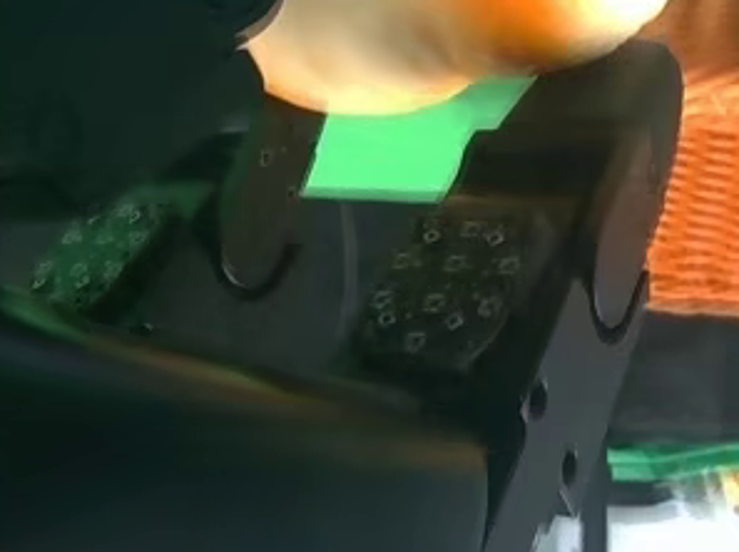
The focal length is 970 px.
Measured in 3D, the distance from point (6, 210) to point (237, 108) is 20mm.
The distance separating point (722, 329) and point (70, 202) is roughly 911mm.
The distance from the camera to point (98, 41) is 73mm.
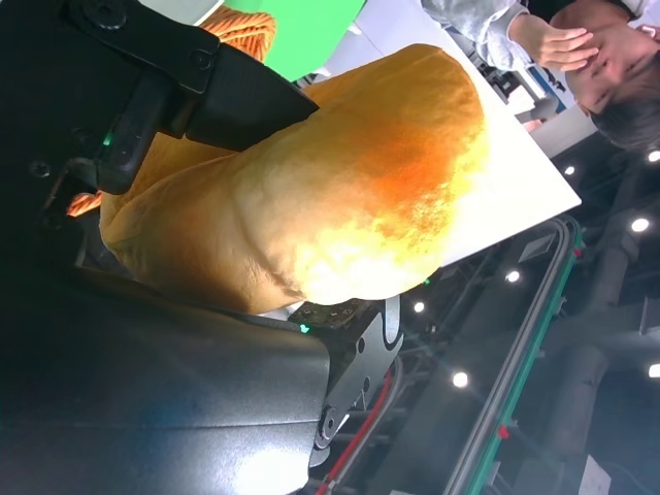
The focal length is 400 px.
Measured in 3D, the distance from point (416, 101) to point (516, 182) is 2373mm.
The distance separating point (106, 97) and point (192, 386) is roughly 48mm.
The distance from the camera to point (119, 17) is 66mm.
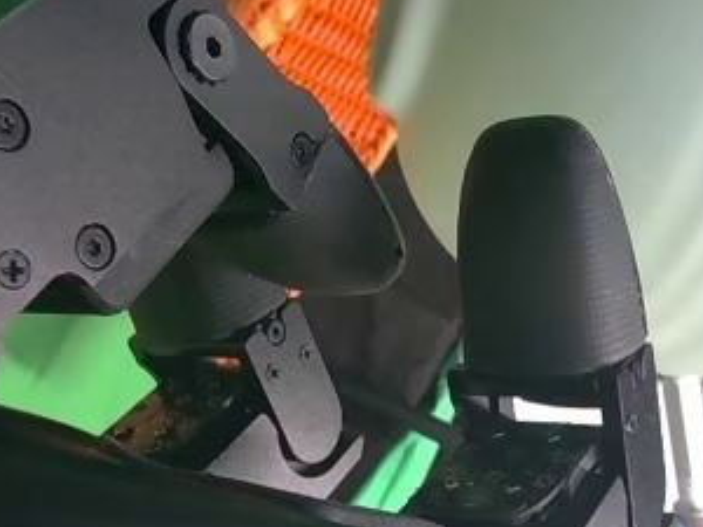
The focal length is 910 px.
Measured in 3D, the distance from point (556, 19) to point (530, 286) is 125mm.
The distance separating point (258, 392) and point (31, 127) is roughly 54mm.
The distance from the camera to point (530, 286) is 100mm.
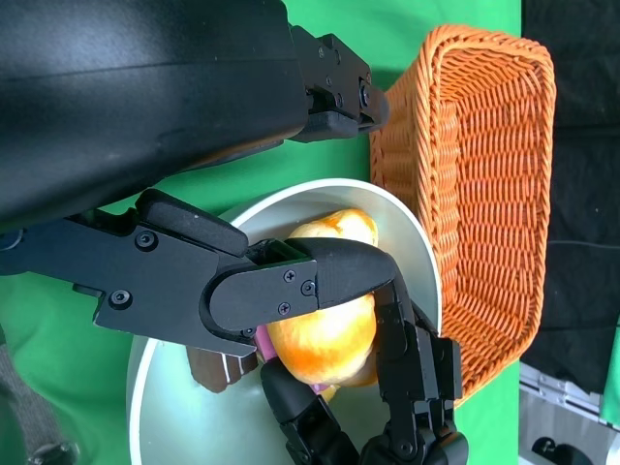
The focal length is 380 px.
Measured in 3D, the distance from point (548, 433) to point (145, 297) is 2096mm.
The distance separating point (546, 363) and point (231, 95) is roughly 1074mm.
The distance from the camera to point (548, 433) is 1667mm.
